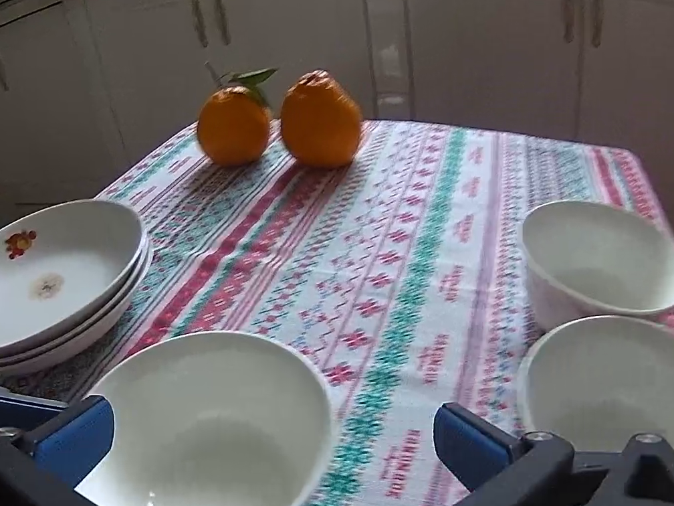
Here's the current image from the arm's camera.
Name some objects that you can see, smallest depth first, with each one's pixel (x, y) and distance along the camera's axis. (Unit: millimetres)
- orange fruit: [321, 124], 432 mm
- orange fruit: [233, 128], 473 mm

